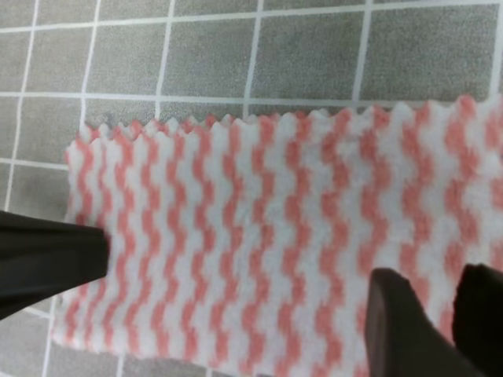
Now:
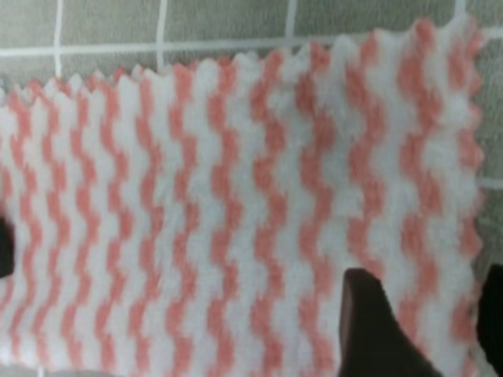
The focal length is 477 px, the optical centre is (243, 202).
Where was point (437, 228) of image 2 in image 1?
[472, 254]
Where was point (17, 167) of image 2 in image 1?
[119, 189]
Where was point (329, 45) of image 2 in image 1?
[389, 109]
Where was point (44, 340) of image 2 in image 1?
[136, 332]
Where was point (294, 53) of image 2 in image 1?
[359, 112]
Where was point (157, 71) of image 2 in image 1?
[244, 120]
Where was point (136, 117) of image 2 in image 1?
[224, 155]
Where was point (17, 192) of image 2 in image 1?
[116, 210]
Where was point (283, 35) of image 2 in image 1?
[350, 98]
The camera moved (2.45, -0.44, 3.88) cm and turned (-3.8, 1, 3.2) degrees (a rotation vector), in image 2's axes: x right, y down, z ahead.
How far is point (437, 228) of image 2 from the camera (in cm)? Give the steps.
In image 1: (472, 254)
Lens distortion: small
Corrected for the turn = (472, 254) rotated by (3.8, -1, -3.2) degrees = (463, 209)
Shift in x = 463 - 437 = 26 px
Pixels from centre = 463 - 243 = 220 px
Depth = (focal length · move right - pixels from centre · move ahead) / shift = (477 · 2.45 - 220 · 3.88) / 26 = (1168.65 - 853.6) / 26 = 315.05 / 26 = 12.1 cm
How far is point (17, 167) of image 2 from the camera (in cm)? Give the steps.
In image 1: (119, 189)
Lens distortion: small
Corrected for the turn = (119, 189) rotated by (3.8, -1, -3.2) degrees = (108, 164)
Shift in x = 108 - 17 = 91 px
Pixels from centre = 108 - 243 = -135 px
Depth = (focal length · move right - pixels from centre · move ahead) / shift = (477 · 2.45 - (-135) · 3.88) / 91 = (1168.65 - (-523.8)) / 91 = 1692.45 / 91 = 18.6 cm
